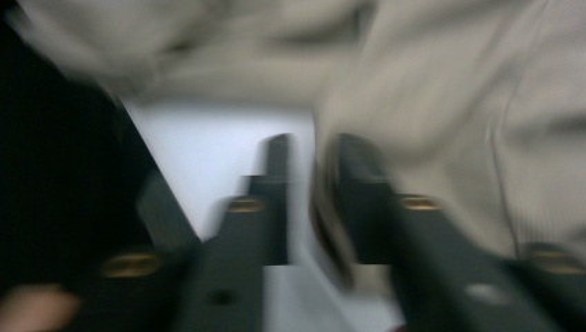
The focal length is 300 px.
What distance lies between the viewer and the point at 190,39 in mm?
187

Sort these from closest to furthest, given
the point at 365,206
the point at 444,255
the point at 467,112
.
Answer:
the point at 444,255 < the point at 365,206 < the point at 467,112

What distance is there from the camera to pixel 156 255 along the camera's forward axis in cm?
6.2

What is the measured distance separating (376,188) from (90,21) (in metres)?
0.195

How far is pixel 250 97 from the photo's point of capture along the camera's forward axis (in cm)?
18.3

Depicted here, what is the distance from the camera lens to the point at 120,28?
18.1cm

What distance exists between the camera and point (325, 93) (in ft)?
0.582

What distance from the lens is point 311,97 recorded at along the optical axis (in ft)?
0.588

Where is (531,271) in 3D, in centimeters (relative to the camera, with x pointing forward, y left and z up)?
(5.7, -4.6, -2.0)

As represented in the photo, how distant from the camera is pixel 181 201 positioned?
0.162 meters

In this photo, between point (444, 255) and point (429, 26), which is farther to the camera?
point (429, 26)

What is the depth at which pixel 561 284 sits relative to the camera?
5.4 centimetres

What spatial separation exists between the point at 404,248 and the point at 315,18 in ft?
0.538

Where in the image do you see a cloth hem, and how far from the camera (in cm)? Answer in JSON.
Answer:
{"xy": [448, 103], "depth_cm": 17.8}

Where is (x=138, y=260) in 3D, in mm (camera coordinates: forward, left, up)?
(61, 31, -19)

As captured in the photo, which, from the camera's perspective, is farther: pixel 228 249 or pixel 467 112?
pixel 467 112

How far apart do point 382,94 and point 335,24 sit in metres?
0.057

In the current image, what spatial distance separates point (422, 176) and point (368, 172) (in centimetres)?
9.0
